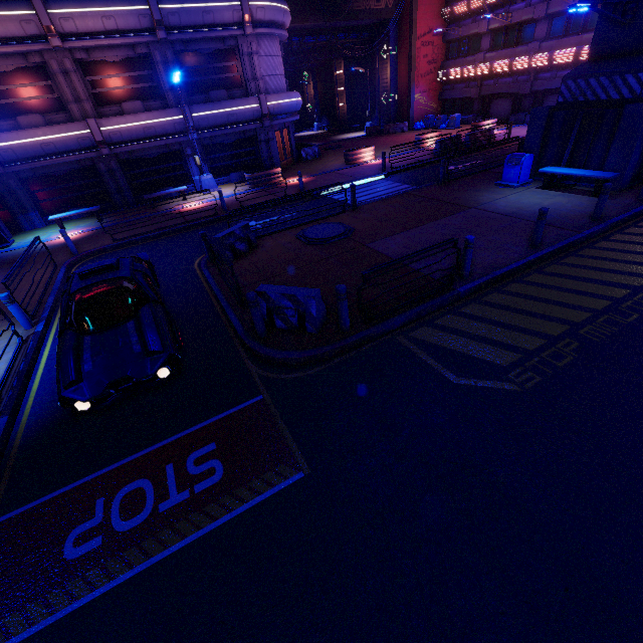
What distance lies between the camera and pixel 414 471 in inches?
176

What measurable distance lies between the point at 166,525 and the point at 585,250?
452 inches

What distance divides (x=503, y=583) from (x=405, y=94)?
3994 cm

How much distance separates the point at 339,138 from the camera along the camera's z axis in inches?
1444

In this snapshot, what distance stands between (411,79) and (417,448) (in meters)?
37.7

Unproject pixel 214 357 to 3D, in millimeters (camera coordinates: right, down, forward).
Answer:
(-2371, 790, 7125)

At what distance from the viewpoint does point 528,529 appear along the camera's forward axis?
375cm

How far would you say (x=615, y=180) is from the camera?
11742mm

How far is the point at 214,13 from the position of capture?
17516 millimetres

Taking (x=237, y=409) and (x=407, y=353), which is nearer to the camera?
(x=237, y=409)

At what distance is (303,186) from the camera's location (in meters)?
18.9

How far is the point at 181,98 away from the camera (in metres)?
18.3

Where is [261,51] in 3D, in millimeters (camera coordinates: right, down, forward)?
(-3748, -16912, 20156)

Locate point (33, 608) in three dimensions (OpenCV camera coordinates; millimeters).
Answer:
(-3338, 3327, 3729)

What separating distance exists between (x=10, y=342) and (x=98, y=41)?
16855 millimetres

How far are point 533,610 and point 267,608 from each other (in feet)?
8.90

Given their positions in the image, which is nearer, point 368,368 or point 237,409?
point 237,409

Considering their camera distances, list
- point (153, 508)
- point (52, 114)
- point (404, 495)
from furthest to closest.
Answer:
point (52, 114) > point (153, 508) > point (404, 495)

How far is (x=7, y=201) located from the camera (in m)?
17.7

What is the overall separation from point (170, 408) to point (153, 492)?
163cm

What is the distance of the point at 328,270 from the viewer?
31.1 ft

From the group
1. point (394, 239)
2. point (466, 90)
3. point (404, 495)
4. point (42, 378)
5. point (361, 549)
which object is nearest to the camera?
point (361, 549)
